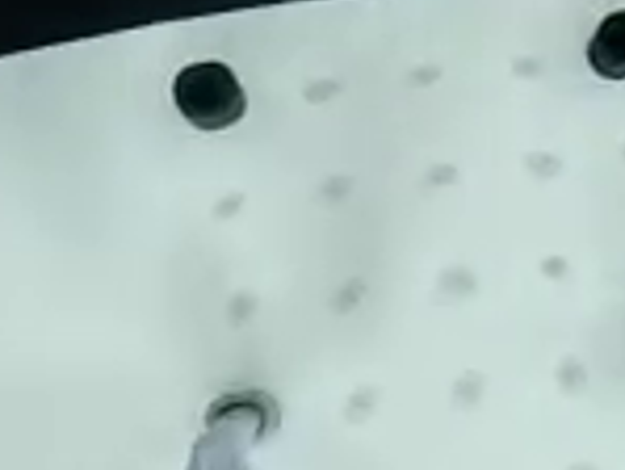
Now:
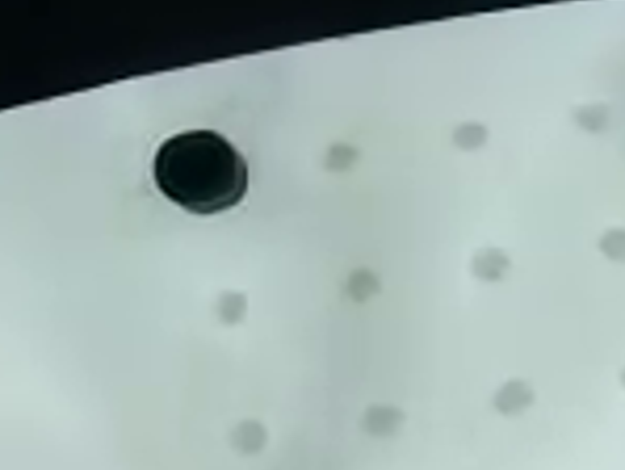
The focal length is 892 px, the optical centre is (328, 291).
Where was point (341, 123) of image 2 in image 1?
[323, 62]
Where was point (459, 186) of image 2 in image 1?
[417, 114]
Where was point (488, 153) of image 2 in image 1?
[441, 89]
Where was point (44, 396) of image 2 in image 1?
[69, 277]
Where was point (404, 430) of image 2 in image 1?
[367, 306]
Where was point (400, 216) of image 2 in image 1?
[366, 136]
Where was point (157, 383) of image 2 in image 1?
[165, 266]
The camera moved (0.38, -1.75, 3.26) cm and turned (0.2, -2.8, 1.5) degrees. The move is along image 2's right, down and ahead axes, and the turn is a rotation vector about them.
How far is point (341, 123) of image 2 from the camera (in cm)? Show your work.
In image 1: (323, 62)
Lens distortion: small
Without the rotation = (323, 62) rotated by (-0.2, 2.8, -1.5) degrees = (361, 65)
Shift in y = 65 - 123 = -58 px
Pixels from centre = 65 - 291 = -226 px
Depth = (focal length * move down - pixels from centre * move ahead) / shift = (892 * (-1.75) - (-226) * 3.26) / (-58) = (-1561 - (-736.76)) / (-58) = -824.24 / (-58) = 14.2 cm
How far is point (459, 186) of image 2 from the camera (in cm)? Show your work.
In image 1: (417, 114)
Lens distortion: small
Without the rotation = (417, 114) rotated by (-0.2, 2.8, -1.5) degrees = (457, 113)
Shift in y = 113 - 186 = -73 px
Pixels from centre = 113 - 291 = -178 px
Depth = (focal length * move down - pixels from centre * move ahead) / shift = (892 * (-1.75) - (-178) * 3.26) / (-73) = (-1561 - (-580.28)) / (-73) = -980.72 / (-73) = 13.4 cm
